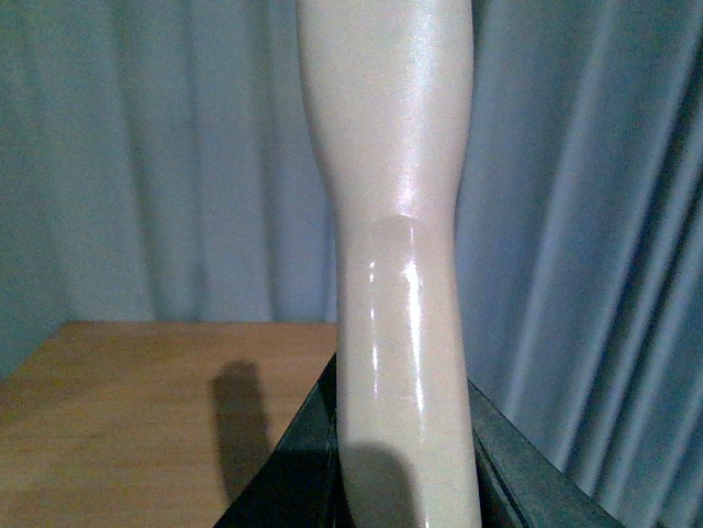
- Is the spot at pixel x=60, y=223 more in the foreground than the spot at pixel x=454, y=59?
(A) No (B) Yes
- A
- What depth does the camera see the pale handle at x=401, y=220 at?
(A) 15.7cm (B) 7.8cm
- B
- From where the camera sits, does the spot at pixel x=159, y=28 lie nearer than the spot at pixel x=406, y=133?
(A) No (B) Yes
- A
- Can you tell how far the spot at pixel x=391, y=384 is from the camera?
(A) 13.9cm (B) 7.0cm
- B
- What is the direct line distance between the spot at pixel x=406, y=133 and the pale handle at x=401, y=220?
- 1.7cm.
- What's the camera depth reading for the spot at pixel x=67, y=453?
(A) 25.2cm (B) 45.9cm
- B
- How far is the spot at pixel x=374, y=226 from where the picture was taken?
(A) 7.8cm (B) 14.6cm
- A
